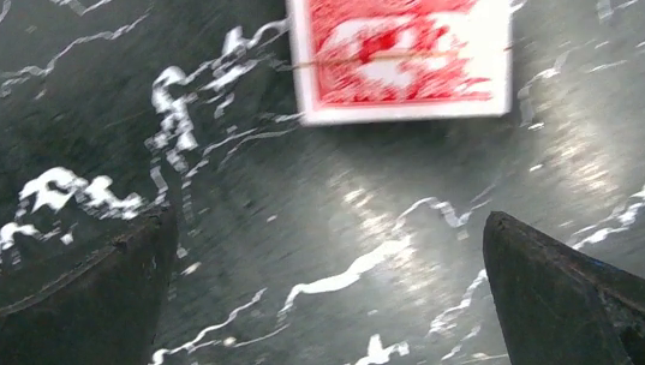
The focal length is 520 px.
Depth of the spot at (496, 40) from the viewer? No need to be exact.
15 cm
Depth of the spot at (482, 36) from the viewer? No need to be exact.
15 cm
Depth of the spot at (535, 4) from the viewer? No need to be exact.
16 cm
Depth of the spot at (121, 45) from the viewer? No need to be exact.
19 cm
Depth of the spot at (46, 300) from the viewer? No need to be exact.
9 cm
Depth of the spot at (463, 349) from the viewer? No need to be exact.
21 cm
